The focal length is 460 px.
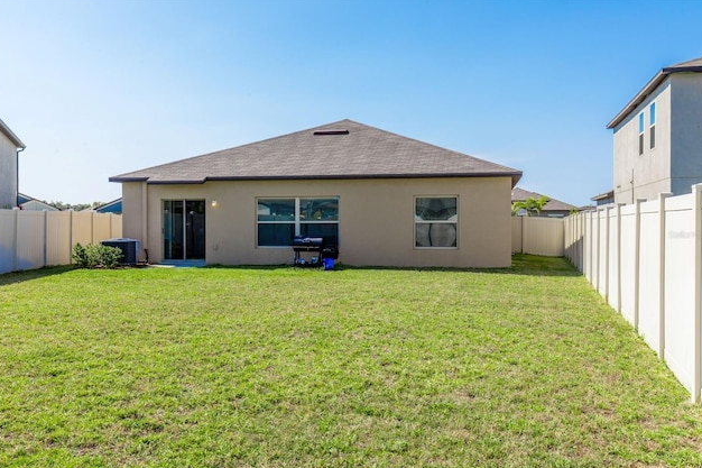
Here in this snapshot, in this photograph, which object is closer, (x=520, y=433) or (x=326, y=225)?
(x=520, y=433)

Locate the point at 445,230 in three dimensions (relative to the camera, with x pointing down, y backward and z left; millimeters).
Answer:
(-105, -14266, -2955)

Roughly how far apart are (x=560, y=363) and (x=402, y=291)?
15.2 feet

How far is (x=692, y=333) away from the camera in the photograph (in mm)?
3787

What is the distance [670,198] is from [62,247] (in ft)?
54.0

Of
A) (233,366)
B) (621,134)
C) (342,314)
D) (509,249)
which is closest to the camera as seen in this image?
(233,366)

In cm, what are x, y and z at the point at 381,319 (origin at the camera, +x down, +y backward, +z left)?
(124, -663, -45)

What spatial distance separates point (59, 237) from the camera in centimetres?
1499

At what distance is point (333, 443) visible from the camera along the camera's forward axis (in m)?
3.06

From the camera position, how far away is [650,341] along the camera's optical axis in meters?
5.33

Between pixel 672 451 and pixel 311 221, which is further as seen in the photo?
pixel 311 221

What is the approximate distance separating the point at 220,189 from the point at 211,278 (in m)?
4.88

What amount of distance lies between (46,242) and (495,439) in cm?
1549

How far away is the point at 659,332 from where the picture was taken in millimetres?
4870

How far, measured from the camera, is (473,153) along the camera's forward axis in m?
16.1

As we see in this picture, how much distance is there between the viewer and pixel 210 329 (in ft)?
19.9

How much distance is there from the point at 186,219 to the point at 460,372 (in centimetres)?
1370

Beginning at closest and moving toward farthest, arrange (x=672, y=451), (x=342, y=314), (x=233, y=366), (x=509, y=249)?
(x=672, y=451) → (x=233, y=366) → (x=342, y=314) → (x=509, y=249)

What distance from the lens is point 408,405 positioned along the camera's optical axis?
3.65 meters

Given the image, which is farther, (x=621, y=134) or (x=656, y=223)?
(x=621, y=134)

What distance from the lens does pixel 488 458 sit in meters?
2.86

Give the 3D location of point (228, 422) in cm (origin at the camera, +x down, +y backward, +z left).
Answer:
(139, -336, 90)

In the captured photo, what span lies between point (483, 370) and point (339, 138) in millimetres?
14095
